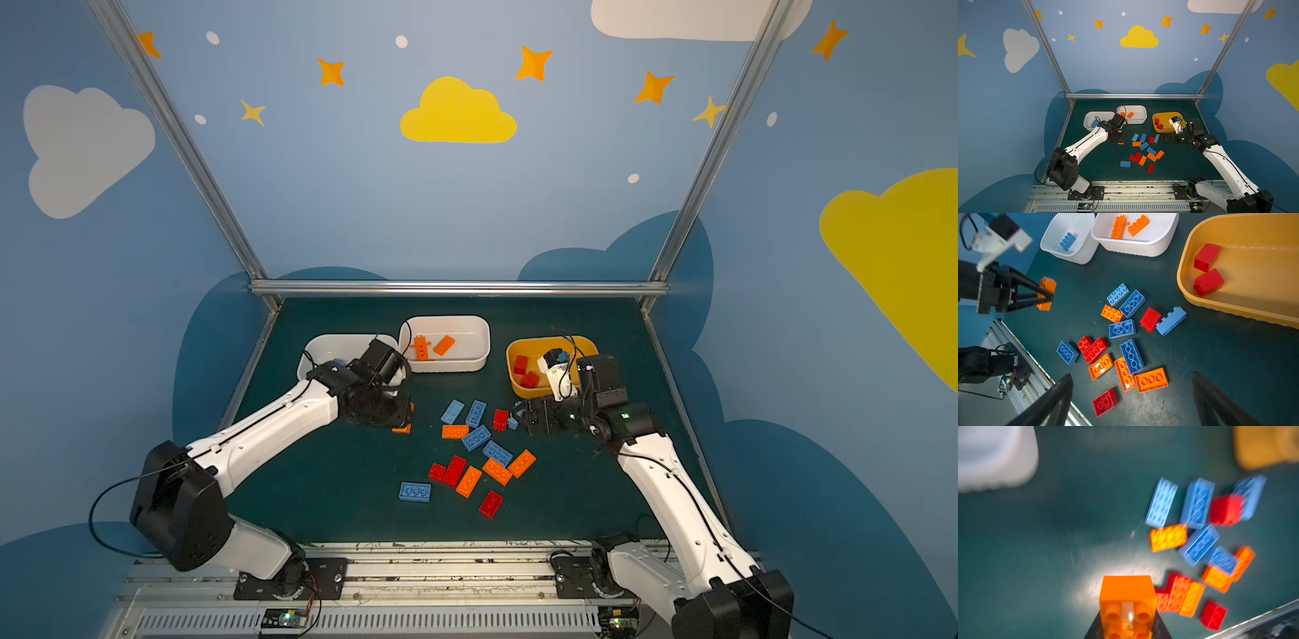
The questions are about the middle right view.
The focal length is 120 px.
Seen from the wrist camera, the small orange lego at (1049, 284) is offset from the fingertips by 17 centimetres to the left.
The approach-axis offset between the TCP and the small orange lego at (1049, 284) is 19 centimetres.
